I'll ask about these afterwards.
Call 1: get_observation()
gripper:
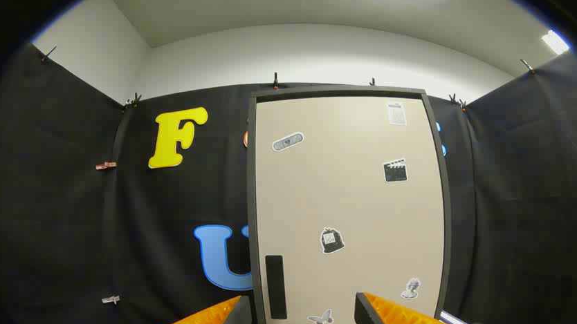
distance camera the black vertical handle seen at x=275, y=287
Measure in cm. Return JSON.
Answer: {"answer_cm": 34.0}
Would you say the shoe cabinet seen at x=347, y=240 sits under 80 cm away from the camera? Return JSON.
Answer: {"answer": true}
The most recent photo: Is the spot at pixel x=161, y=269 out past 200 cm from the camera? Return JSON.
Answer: {"answer": false}
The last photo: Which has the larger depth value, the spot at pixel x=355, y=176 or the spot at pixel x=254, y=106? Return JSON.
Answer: {"answer": "spot at pixel x=254, y=106"}
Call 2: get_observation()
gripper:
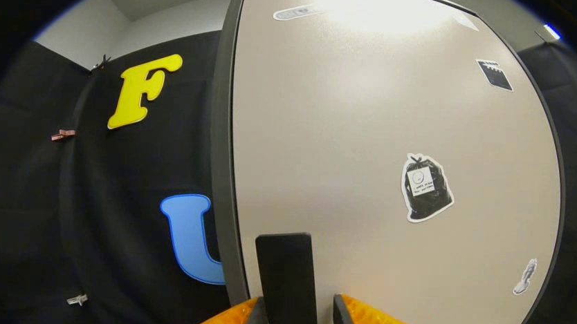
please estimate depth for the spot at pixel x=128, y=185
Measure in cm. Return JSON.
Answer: {"answer_cm": 55.4}
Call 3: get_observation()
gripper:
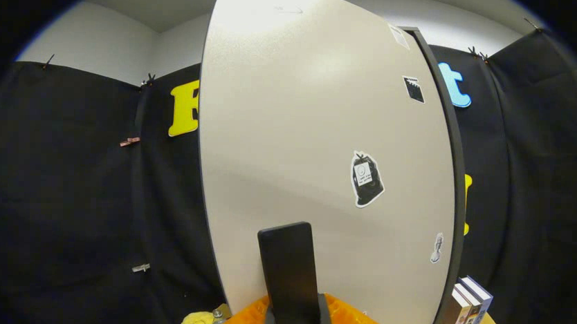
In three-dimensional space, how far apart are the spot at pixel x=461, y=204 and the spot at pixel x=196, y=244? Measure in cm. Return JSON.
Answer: {"answer_cm": 88.8}
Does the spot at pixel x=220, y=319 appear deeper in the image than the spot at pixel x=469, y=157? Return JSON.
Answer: {"answer": false}
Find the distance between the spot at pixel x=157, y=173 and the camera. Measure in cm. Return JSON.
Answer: {"answer_cm": 87.7}
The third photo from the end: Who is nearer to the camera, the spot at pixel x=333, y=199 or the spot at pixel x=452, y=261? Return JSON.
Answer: {"answer": "spot at pixel x=333, y=199"}
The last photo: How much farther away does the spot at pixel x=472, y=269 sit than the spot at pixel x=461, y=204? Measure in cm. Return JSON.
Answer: {"answer_cm": 33.6}
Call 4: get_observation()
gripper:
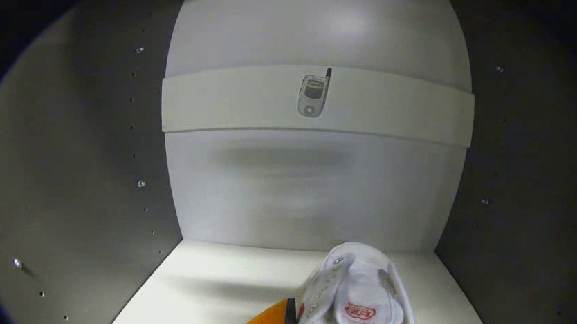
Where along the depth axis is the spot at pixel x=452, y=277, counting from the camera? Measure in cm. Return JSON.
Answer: {"answer_cm": 17.7}
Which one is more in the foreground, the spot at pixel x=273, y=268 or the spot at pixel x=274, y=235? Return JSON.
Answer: {"answer": "spot at pixel x=273, y=268"}
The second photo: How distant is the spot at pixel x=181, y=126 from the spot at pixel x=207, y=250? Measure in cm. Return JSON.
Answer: {"answer_cm": 40.4}
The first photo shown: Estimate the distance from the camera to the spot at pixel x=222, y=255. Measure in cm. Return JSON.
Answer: {"answer_cm": 75.3}
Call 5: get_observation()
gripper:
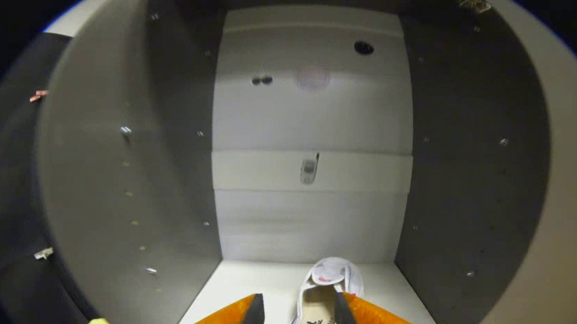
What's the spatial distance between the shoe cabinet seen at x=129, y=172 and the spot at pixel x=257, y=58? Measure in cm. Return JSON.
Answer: {"answer_cm": 30.1}
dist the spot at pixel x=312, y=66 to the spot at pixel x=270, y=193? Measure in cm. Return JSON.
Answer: {"answer_cm": 26.1}
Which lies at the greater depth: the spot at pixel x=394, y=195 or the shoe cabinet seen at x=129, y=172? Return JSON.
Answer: {"answer": "spot at pixel x=394, y=195"}
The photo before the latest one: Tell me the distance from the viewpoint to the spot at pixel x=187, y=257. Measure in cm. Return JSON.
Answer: {"answer_cm": 21.1}
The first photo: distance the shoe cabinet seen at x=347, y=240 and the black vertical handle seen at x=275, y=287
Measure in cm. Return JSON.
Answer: {"answer_cm": 16.0}
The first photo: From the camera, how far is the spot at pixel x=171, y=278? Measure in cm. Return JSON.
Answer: {"answer_cm": 70.3}
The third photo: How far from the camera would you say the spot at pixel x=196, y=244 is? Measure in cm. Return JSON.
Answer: {"answer_cm": 80.4}
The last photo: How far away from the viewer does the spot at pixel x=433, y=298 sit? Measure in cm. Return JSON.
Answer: {"answer_cm": 21.1}
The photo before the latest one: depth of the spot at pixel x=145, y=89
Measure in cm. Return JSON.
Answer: {"answer_cm": 18.7}
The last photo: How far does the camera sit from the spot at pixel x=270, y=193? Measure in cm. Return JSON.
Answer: {"answer_cm": 37.4}
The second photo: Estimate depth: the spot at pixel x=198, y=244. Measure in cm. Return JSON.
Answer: {"answer_cm": 53.8}
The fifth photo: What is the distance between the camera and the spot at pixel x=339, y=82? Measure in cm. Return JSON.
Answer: {"answer_cm": 35.7}
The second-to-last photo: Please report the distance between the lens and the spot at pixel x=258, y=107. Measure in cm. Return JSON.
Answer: {"answer_cm": 21.0}
